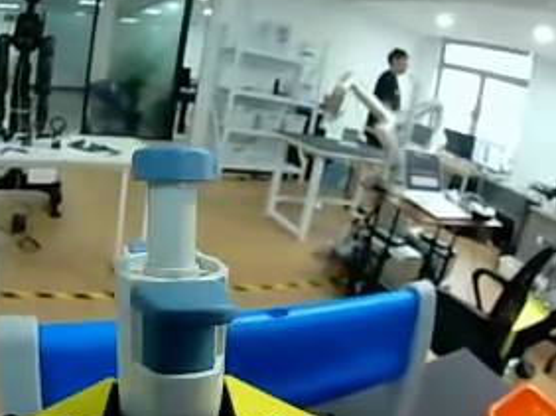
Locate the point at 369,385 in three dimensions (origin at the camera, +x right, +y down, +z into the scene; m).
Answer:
(0.073, 0.127, 0.285)

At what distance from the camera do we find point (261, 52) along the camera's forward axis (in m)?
4.568

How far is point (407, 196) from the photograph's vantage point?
82.39 inches

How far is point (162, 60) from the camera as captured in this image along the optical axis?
5476mm

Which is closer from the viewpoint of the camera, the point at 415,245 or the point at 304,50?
the point at 415,245

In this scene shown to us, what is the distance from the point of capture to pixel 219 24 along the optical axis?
441.6cm

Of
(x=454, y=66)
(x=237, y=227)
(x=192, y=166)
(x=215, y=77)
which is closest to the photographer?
(x=192, y=166)

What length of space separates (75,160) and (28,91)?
4.966 ft

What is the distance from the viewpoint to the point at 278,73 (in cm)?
485.0

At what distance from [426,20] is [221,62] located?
2929 mm

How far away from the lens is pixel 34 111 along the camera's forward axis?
259.5 centimetres

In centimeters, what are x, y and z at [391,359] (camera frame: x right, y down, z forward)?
(9.0, 11.0, 29.4)

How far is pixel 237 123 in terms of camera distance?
458.7cm

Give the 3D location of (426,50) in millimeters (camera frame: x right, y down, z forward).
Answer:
(2506, -2465, 6116)

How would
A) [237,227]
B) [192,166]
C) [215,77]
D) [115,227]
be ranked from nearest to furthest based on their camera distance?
[192,166] < [115,227] < [237,227] < [215,77]

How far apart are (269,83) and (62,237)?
3.221 m

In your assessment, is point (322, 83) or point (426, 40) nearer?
point (322, 83)

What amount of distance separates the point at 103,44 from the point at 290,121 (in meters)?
2.680

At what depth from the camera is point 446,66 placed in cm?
611.1

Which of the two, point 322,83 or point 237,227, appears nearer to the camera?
point 237,227

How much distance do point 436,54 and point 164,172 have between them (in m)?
7.140

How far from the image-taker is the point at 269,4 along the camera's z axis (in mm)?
4523

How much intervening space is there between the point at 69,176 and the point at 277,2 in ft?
10.123
